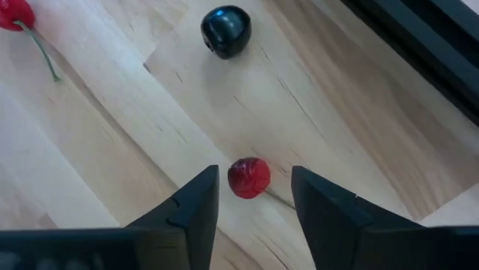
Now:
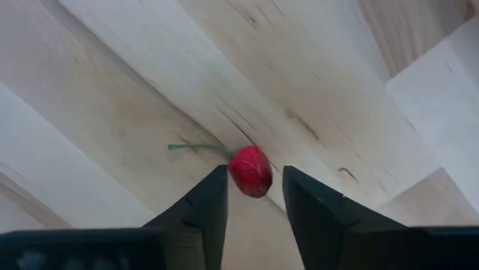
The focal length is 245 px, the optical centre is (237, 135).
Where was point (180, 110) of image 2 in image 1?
[227, 235]
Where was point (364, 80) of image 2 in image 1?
hidden
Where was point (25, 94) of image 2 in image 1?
[117, 213]
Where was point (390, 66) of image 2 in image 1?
[412, 211]
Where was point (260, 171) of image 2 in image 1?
moved
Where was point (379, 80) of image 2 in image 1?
hidden
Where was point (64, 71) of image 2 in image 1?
[145, 200]
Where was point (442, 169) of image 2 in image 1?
out of view
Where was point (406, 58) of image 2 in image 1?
[427, 205]
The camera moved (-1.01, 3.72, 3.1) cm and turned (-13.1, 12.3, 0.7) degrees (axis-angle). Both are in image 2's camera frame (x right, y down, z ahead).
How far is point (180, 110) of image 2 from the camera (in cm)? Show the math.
Same point in image 1: (227, 235)
Lens distortion: small
With the camera's turn undone = (227, 235) rotated by (13.1, -12.3, -0.7) degrees = (176, 177)
Parallax in y = 177 − 110 = 67 px
Pixels from centre = 177 − 135 = 42 px
Depth = (focal length × move down − pixels from centre × move ahead) ÷ parallax = (245 × 3.72 − 42 × 3.1) ÷ 67 = (911.4 − 130.2) ÷ 67 = 781.2 ÷ 67 = 11.7 cm
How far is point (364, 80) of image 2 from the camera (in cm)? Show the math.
Same point in image 1: hidden, so can't triangulate
Depth ≈ 11.0 cm
